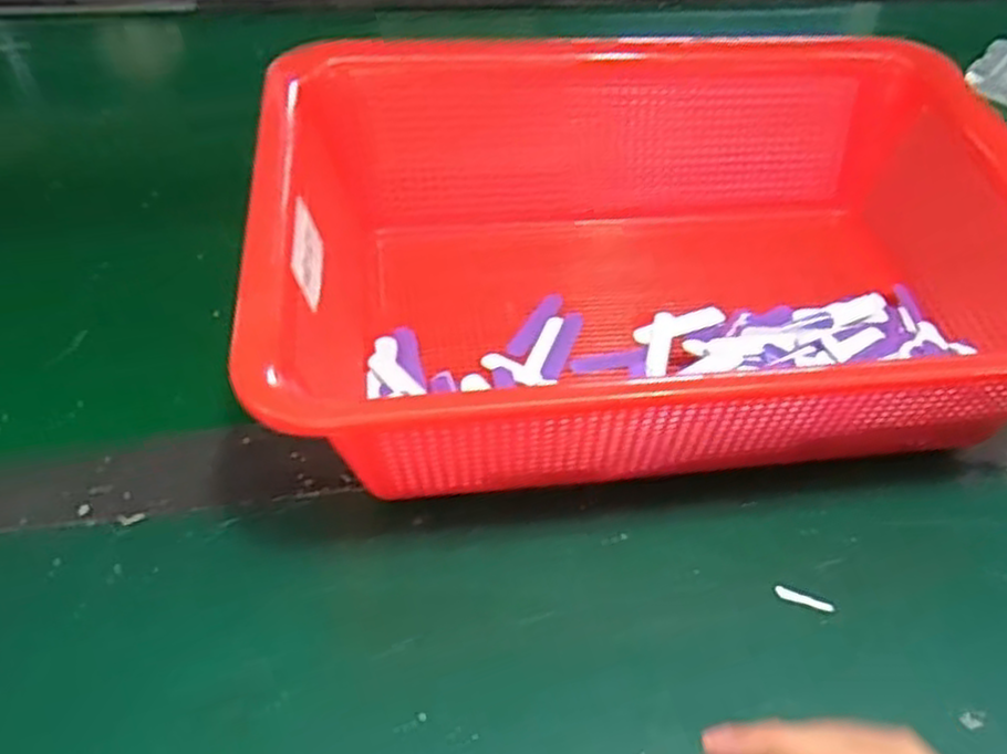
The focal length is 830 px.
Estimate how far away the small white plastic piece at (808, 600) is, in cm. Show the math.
Edges: (773, 589), (835, 612)
Actual size ≈ 2.8 cm
Size in pixels = √((835 - 773)² + (612 - 589)²) = 66 px
Distance = focal length × actual size / size in pixels = 830 × 2.8 / 66 = 35.2 cm
